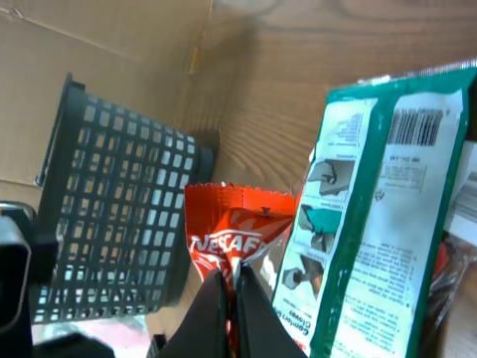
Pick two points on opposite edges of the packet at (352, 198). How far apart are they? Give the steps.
Real size ≈ 12.9 cm
Opposite edges: (303, 187), (444, 219)
Size in the image = sqrt((444 - 303)^2 + (219 - 187)^2) = 145 px
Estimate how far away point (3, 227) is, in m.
0.134
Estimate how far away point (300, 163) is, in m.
0.397
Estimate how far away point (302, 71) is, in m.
0.437
